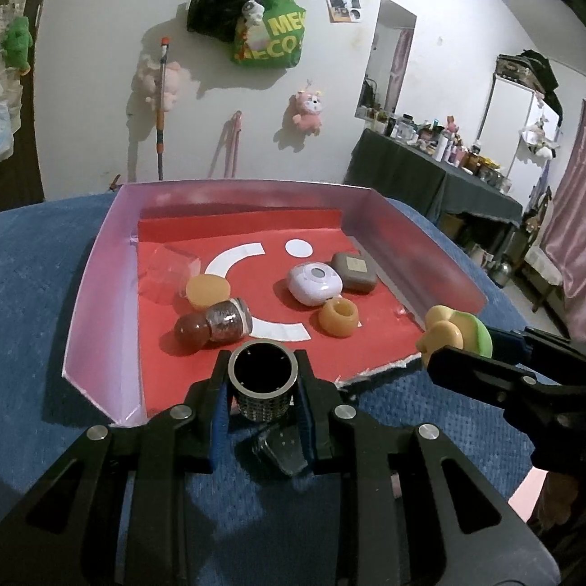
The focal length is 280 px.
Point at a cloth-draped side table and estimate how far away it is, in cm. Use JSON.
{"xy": [420, 171], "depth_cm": 107.9}
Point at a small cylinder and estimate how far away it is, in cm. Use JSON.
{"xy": [263, 381], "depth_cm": 12.4}
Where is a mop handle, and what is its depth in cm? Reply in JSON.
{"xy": [160, 109], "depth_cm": 97.3}
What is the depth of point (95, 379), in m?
0.129
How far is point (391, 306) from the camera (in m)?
0.265
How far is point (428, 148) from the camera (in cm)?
128.9
